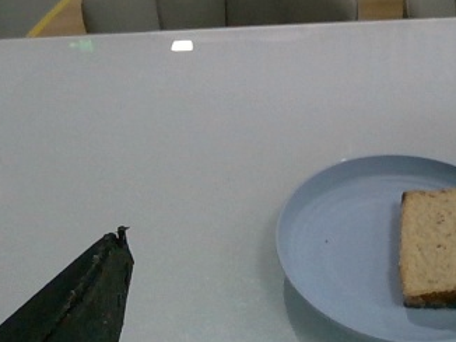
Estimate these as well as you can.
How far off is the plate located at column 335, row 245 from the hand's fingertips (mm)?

354 mm

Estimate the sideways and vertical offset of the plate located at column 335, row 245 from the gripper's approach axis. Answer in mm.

26 mm right, 248 mm down

